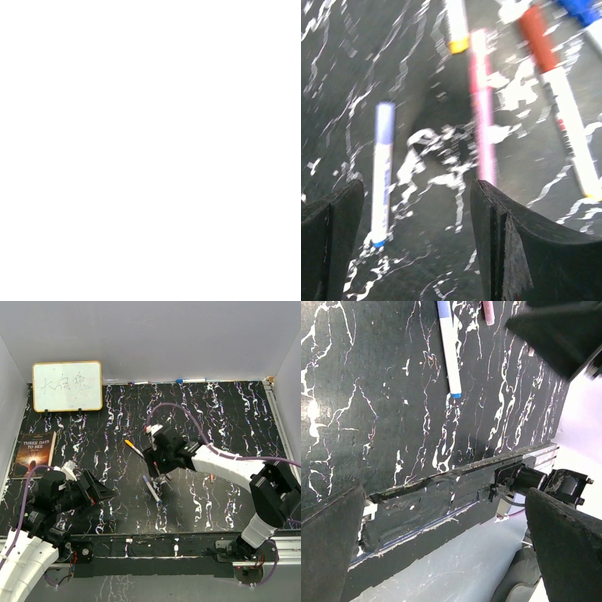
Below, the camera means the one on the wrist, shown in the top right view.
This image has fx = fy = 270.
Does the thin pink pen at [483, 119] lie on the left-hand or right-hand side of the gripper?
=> Measured against the claw, the thin pink pen at [483, 119] lies right.
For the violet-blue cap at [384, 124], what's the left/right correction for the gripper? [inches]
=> The off-center distance of the violet-blue cap at [384, 124] from the gripper centerline is 1.0 inches to the left.
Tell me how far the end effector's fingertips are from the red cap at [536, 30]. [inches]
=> Distance from the fingertips to the red cap at [536, 30]: 4.8 inches.
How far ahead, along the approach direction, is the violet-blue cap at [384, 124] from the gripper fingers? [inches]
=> Along the gripper's pointing direction, the violet-blue cap at [384, 124] lies ahead of the fingertips by 2.6 inches.
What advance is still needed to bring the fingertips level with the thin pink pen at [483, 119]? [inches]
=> Along the gripper's pointing direction, the thin pink pen at [483, 119] lies ahead of the fingertips by 2.2 inches.
